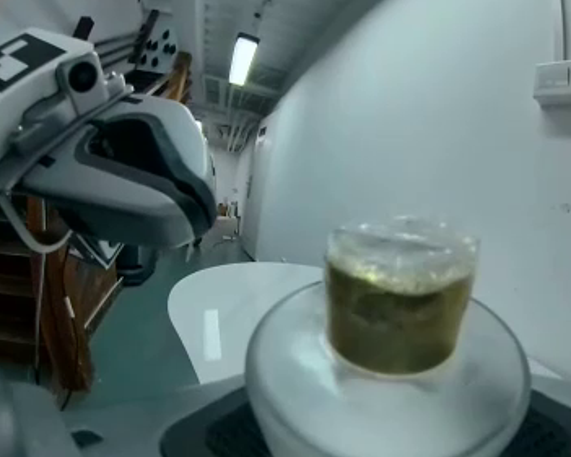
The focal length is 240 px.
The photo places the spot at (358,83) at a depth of 126 centimetres.
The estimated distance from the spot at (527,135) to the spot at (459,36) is 50 centimetres.
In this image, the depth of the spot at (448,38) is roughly 63 centimetres.
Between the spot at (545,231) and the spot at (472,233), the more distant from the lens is the spot at (472,233).
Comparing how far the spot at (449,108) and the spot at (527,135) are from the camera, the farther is the spot at (449,108).
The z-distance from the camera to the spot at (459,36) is 58 centimetres.
